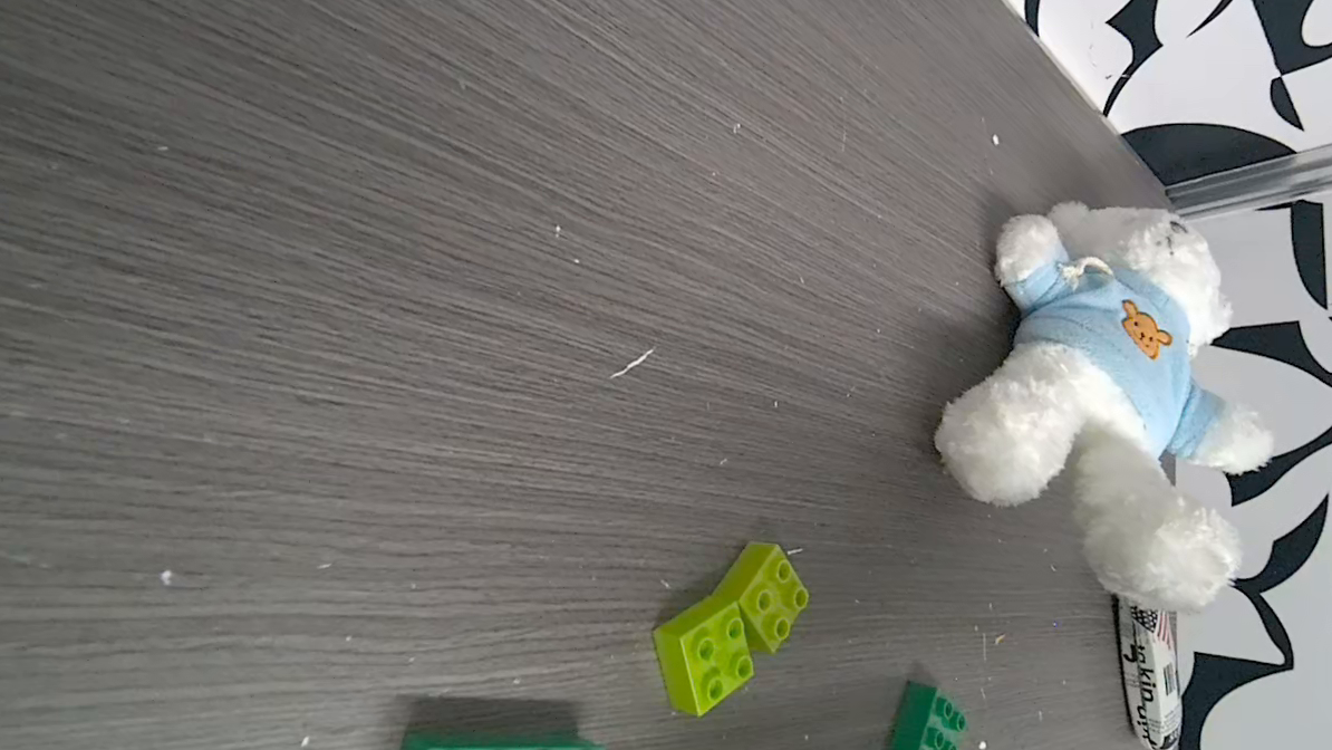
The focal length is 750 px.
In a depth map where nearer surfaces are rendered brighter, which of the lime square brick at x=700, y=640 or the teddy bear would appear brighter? the lime square brick
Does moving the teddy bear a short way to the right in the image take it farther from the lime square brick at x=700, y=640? yes
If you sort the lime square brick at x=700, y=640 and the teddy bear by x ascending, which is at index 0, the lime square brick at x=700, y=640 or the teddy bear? the lime square brick
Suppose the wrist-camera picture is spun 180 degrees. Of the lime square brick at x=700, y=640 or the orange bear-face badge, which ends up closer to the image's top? the lime square brick
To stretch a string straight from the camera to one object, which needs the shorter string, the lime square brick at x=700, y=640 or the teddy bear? the lime square brick
